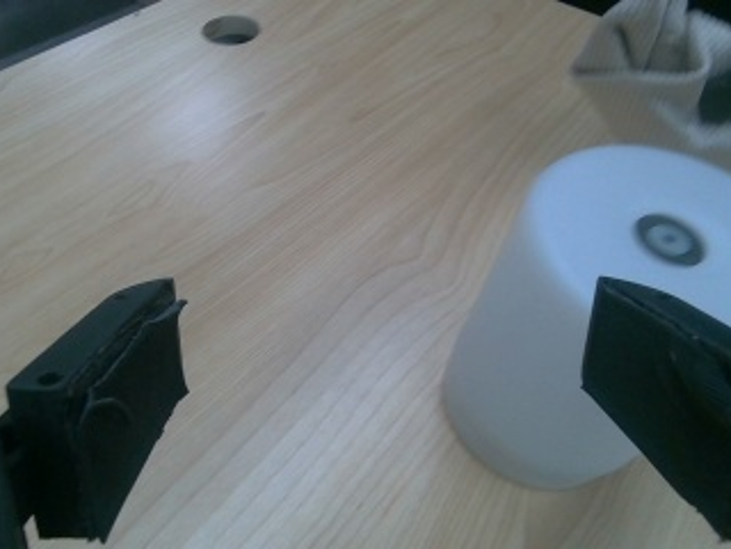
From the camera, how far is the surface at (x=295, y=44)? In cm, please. 40.8 cm
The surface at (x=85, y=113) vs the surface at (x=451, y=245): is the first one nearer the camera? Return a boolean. false
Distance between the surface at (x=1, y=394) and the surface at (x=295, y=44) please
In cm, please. 33.1 cm
